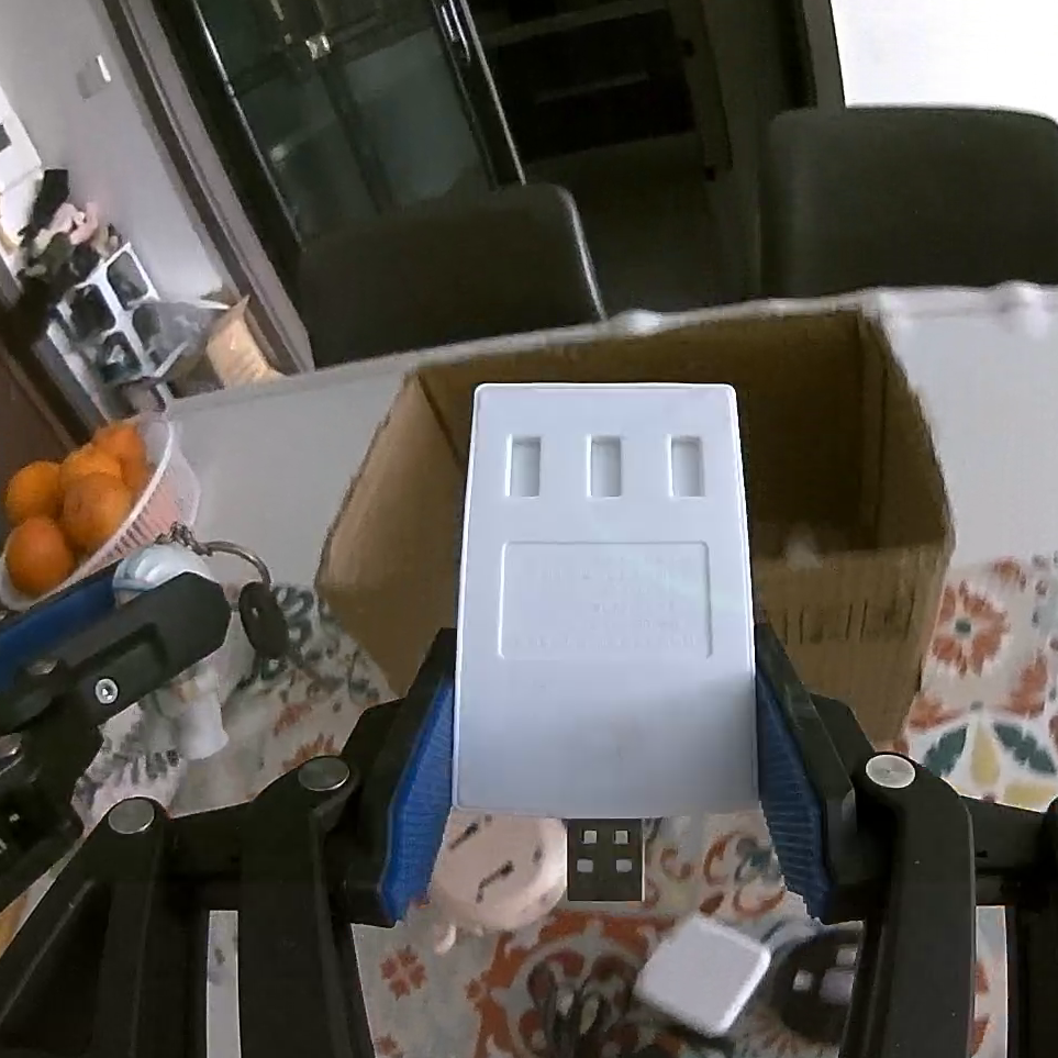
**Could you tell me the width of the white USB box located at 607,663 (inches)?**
Approximately 1.8 inches.

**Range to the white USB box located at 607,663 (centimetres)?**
Approximately 10.1 centimetres.

